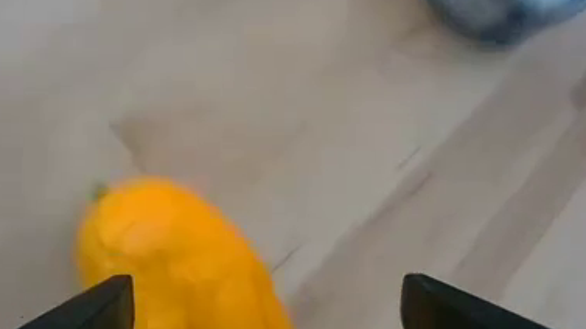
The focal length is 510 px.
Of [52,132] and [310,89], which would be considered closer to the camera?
[52,132]

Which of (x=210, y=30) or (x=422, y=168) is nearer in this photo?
(x=210, y=30)

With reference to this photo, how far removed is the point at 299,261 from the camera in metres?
0.193

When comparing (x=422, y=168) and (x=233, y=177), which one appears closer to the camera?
(x=233, y=177)

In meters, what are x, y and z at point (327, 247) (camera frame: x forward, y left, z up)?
(0.200, -0.013, -0.033)

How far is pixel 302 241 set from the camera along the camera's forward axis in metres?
0.195

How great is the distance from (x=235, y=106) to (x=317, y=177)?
1.70 inches

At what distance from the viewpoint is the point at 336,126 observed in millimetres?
213

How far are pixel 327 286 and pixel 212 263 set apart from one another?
3.05 inches

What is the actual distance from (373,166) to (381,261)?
0.130 feet

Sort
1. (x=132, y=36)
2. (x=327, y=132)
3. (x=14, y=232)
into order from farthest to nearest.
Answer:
(x=327, y=132)
(x=132, y=36)
(x=14, y=232)

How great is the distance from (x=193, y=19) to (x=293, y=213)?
83mm

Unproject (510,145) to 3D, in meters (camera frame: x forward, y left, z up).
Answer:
(0.258, -0.103, 0.009)

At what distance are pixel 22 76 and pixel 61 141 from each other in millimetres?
25

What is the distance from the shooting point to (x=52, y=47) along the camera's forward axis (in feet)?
0.539

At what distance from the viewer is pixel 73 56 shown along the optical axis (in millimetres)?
167

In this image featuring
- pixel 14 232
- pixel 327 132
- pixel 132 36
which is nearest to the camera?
pixel 14 232

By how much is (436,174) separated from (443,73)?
0.049m

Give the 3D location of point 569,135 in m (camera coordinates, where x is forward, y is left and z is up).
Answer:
(0.280, -0.140, 0.014)

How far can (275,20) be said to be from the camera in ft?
0.686

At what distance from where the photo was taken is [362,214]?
0.211 m

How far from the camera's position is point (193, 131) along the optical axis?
183mm

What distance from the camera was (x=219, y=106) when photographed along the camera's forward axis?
0.190 meters
